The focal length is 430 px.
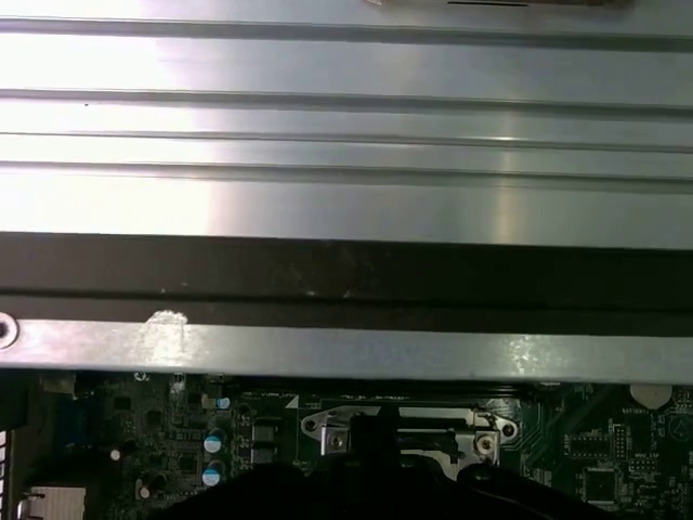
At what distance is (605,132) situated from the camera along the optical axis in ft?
0.77

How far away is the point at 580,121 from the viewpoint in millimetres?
235

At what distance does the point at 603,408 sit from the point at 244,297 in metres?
0.21

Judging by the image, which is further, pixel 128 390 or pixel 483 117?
pixel 483 117

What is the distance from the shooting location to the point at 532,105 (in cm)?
23.4

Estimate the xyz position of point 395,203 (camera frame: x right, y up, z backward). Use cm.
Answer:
(2.8, 3.4, -23.5)

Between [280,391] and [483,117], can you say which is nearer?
[280,391]

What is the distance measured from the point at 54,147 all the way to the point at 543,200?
0.869 feet

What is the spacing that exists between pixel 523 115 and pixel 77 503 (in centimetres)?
28.3

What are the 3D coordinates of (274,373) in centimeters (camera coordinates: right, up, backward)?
(-1.0, -1.5, -5.8)

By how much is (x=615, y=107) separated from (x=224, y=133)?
215mm

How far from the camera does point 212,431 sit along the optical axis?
0.670ft

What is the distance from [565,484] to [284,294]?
21.4 centimetres

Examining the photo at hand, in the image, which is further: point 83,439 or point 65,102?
point 65,102

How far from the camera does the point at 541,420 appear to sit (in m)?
0.21

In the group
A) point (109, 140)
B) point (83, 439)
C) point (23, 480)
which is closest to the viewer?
point (23, 480)

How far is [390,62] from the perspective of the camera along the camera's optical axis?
23.2 centimetres

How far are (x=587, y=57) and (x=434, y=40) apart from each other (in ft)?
0.28

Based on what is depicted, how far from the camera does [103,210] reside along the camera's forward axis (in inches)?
8.91

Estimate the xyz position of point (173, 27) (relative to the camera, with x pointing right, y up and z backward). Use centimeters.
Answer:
(-9.2, 12.9, -22.9)

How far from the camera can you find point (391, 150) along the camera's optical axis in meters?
0.24

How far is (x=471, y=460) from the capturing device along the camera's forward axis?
19.9cm

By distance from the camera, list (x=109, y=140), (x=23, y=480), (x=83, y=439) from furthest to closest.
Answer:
1. (x=109, y=140)
2. (x=83, y=439)
3. (x=23, y=480)
